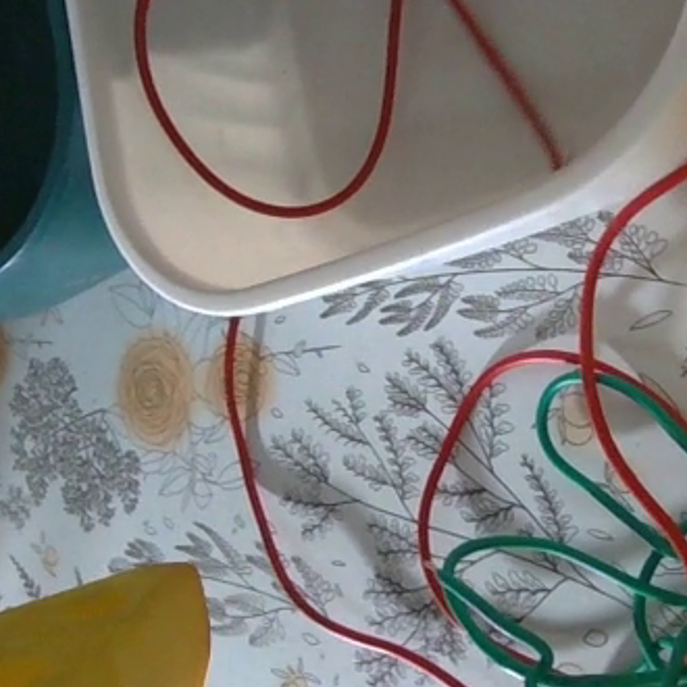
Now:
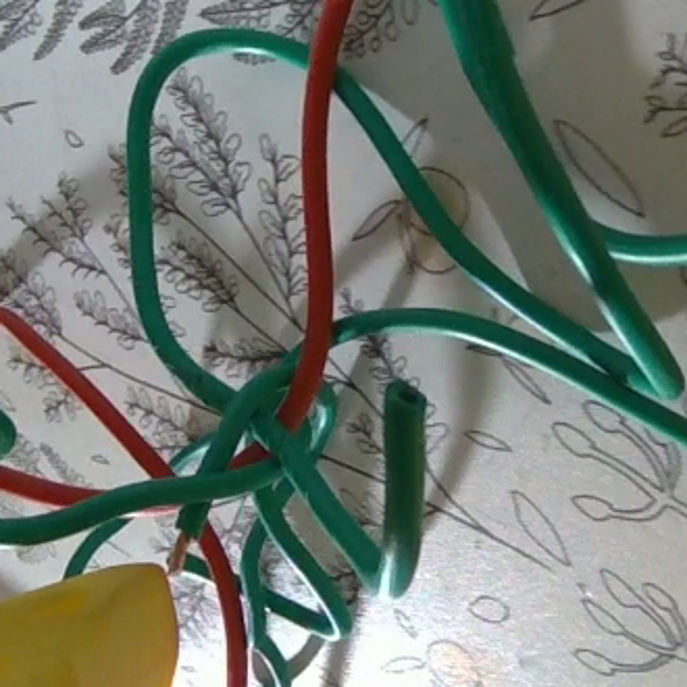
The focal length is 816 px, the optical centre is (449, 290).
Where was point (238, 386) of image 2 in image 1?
[451, 510]
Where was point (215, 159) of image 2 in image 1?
[454, 383]
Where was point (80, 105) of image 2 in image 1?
[371, 350]
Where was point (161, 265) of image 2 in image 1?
[409, 440]
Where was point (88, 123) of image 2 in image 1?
[375, 360]
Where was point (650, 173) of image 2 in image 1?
[683, 399]
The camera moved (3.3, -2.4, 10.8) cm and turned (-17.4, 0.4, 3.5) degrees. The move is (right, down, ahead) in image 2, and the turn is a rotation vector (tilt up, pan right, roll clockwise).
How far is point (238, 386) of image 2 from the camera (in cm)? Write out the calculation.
In image 1: (451, 510)
Lens distortion: small
With the camera's turn undone = (451, 510) rotated by (17.4, -0.4, -3.5) degrees = (451, 257)
Shift in x = 451 - 238 = 213 px
Pixels from centre = 451 - 449 = 2 px
Depth = (focal length × move right - pixels from centre × move ahead) / shift = (816 × 3.3 - 2 × 10.8) / 213 = (2692.8 - 21.6) / 213 = 2671.2 / 213 = 12.5 cm
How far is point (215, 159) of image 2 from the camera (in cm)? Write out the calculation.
In image 1: (454, 383)
Lens distortion: small
With the camera's turn undone = (454, 383) rotated by (17.4, -0.4, -3.5) degrees = (446, 133)
Shift in x = 446 - 215 = 231 px
Pixels from centre = 446 - 449 = -3 px
Depth = (focal length × move right - pixels from centre × move ahead) / shift = (816 × 3.3 - (-3) × 10.8) / 231 = (2692.8 - (-32.4)) / 231 = 2725.2 / 231 = 11.8 cm
